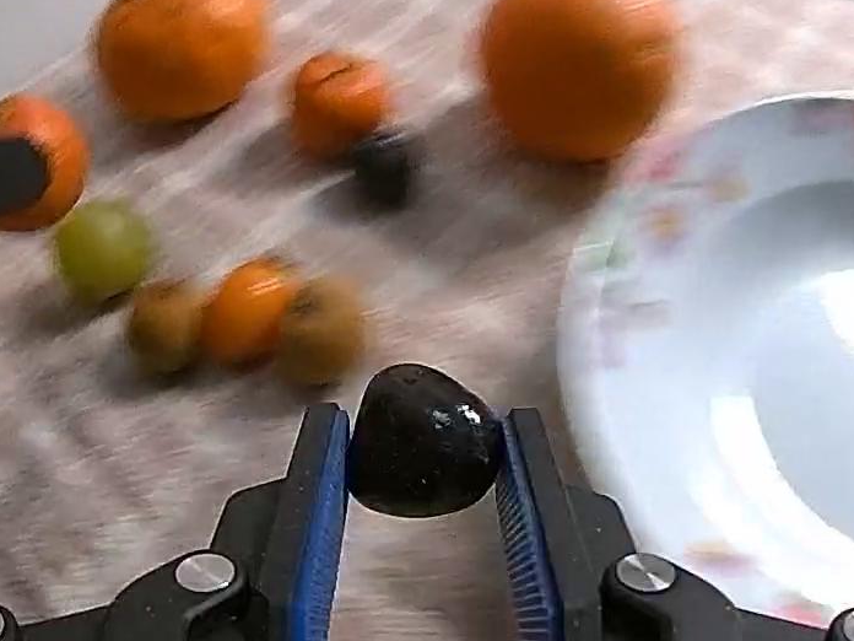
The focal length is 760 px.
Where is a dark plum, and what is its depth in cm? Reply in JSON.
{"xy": [420, 456], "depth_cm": 11.8}
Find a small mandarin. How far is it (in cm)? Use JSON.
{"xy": [339, 101], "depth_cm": 25.0}
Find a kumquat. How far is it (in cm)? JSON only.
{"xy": [248, 310], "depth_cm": 20.3}
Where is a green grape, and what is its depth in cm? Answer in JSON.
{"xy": [101, 248], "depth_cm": 21.8}
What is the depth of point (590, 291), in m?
0.17
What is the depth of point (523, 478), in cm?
10.0
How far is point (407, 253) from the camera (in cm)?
23.2
